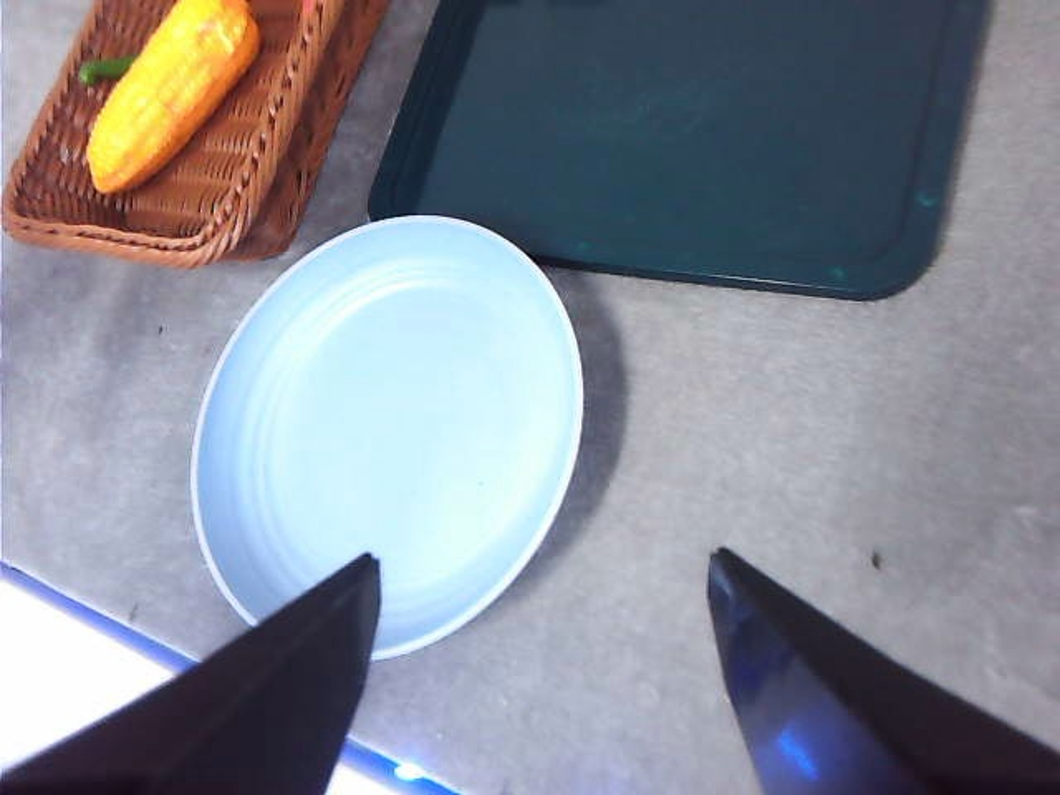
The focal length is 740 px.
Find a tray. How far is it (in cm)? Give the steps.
Location: (696, 139)
Edge pixels: (386, 150), (959, 150)
Apparent size = 959 − 386 = 573 px
True size ≈ 27.0 cm
Distance = focal length × true size / apparent size = 740 × 27.0 / 573 = 34.9 cm
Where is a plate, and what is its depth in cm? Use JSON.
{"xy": [390, 423], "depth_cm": 35.1}
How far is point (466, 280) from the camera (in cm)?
35.8
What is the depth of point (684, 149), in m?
0.331
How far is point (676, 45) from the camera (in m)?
0.349
